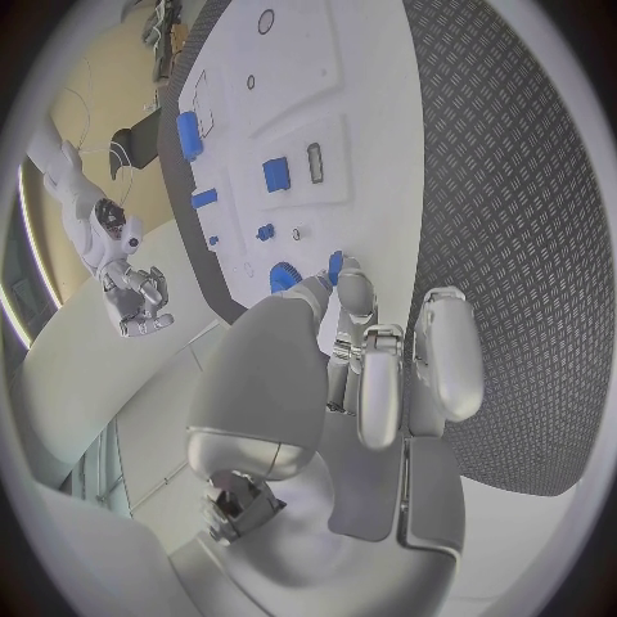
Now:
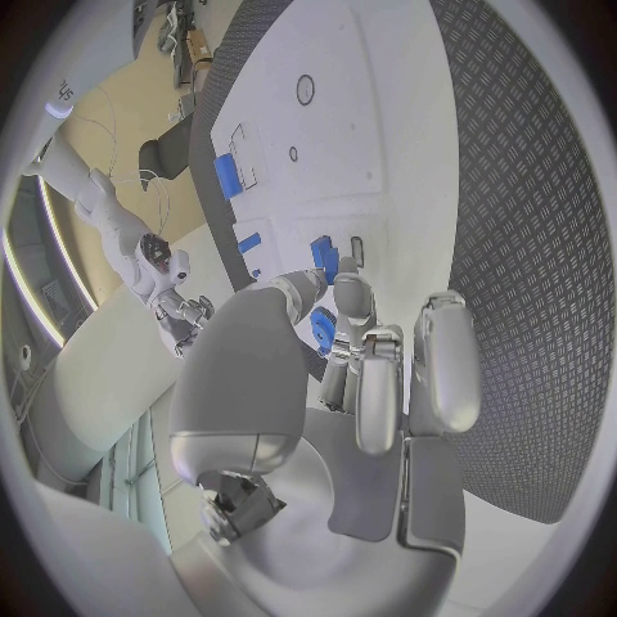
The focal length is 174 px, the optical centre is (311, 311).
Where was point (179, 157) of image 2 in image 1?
[150, 147]
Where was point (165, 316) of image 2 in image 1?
[112, 288]
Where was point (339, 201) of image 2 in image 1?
[296, 115]
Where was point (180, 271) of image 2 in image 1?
[131, 237]
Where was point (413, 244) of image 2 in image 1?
[378, 138]
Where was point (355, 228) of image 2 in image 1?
[311, 136]
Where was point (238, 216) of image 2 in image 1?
[198, 181]
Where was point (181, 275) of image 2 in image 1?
[133, 242]
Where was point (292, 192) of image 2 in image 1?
[248, 123]
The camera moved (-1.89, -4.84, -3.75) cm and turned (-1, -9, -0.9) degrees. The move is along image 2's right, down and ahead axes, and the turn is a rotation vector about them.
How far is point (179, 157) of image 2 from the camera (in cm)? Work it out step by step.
In image 1: (150, 147)
Lens distortion: too large to triangulate
Depth by eye: about 71.4 cm
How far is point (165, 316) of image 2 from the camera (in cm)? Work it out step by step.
In image 1: (112, 288)
Lens distortion: too large to triangulate
Depth by eye: about 25.2 cm
